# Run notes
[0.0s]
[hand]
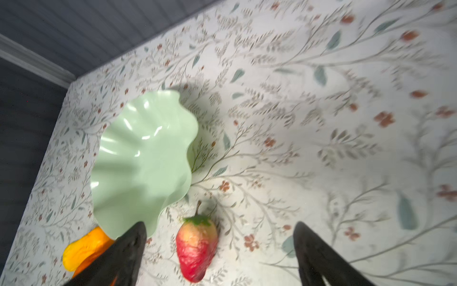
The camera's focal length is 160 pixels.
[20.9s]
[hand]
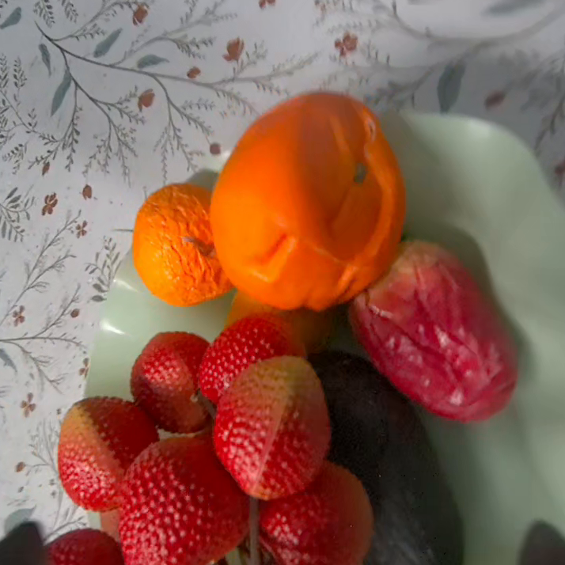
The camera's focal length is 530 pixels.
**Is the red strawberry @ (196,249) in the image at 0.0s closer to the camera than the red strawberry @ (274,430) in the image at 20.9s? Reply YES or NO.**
NO

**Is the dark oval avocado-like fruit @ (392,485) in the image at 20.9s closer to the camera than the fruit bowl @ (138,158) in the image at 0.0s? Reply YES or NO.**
YES

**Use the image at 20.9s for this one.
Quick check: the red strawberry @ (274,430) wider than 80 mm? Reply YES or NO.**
NO

